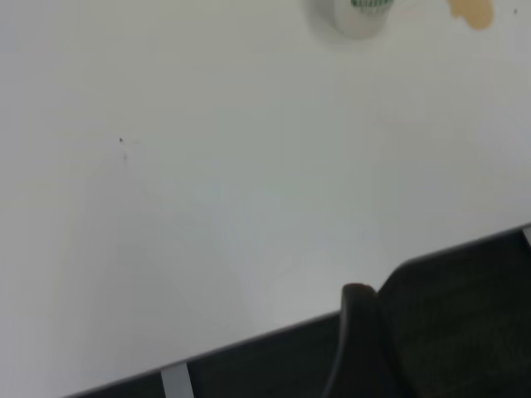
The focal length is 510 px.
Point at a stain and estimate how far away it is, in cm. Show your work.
Location: (478, 16)
Edges: (452, 14), (493, 14)
Apparent size = 493 - 452 = 41 px
Actual size: about 5.0 cm
Distance = focal length * actual size / apparent size = 510 * 5.0 / 41 = 62.2 cm
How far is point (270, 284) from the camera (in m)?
0.494
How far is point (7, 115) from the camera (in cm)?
56.8
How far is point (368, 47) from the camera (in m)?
0.611
